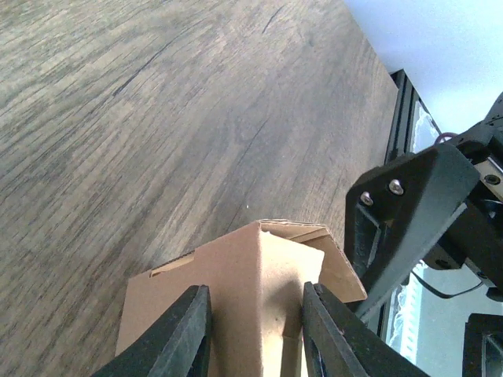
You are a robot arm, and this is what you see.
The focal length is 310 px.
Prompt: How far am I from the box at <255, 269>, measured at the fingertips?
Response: 1.6 cm

